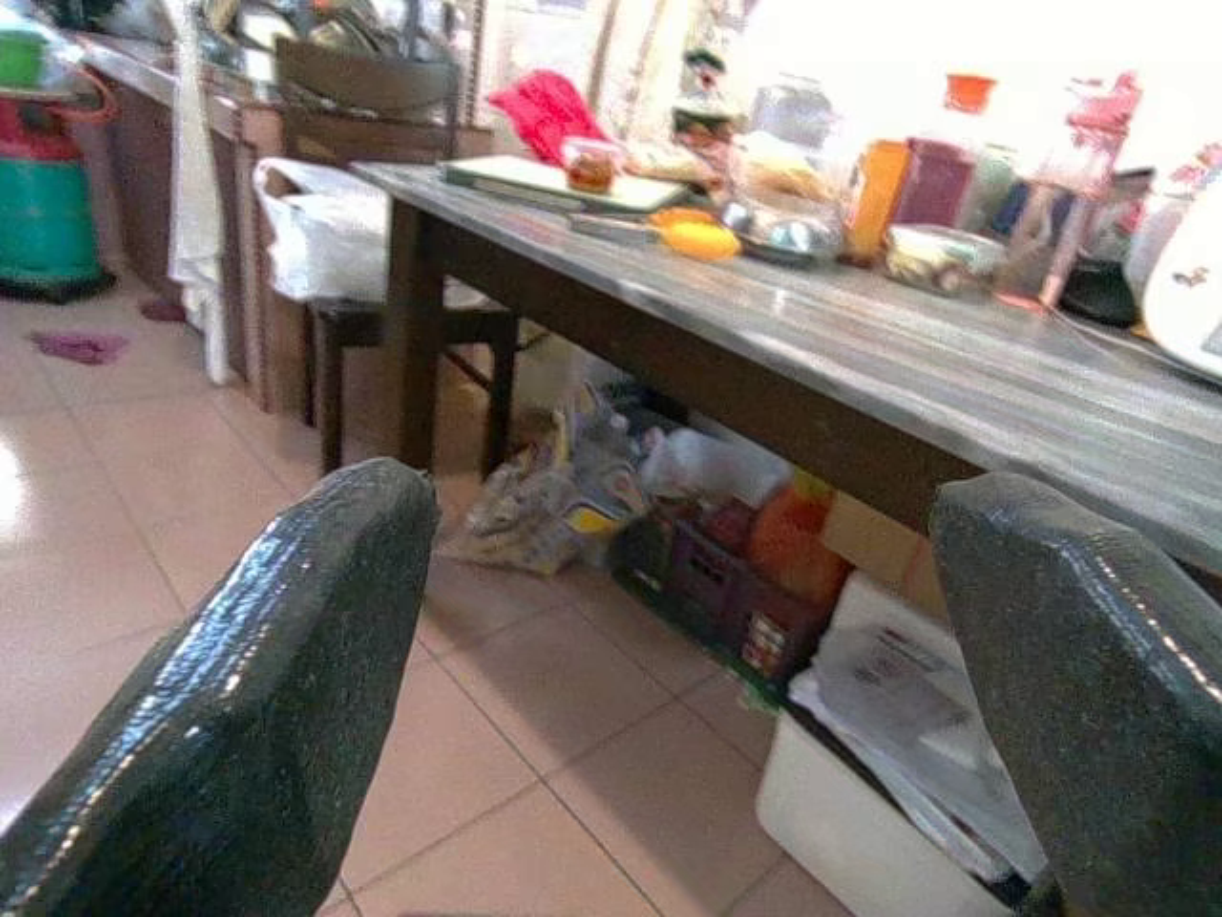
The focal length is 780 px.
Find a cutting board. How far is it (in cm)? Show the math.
Position in the image: (531, 182)
Edge pixels: (441, 167), (667, 205)
Size in pixels = √((667 − 441)² + (205 − 167)²) = 229 px
Actual size ≈ 29.6 cm
Depth = focal length × actual size ÷ size in pixels = 780 × 29.6 ÷ 229 = 100.8 cm
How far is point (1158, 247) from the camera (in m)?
0.919
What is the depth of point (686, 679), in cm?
126.2
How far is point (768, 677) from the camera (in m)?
1.281
